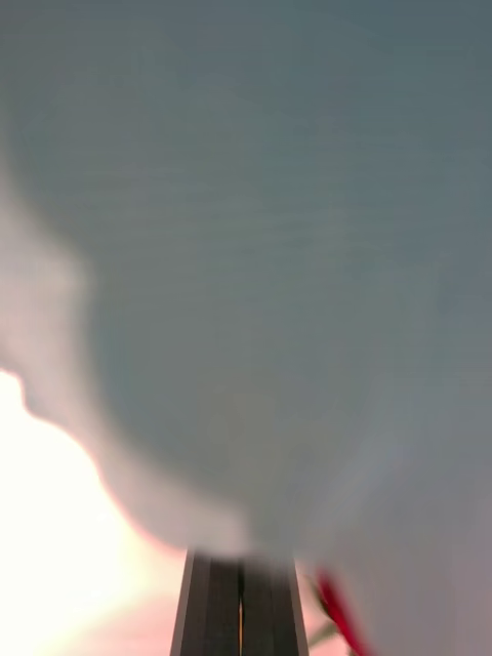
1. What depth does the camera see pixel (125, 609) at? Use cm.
25.3
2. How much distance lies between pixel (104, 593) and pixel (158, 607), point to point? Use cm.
3.6
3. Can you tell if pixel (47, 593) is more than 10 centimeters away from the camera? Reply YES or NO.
YES
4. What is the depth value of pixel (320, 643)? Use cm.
26.0
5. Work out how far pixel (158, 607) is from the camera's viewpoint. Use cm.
25.7
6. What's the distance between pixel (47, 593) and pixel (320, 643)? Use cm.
17.6
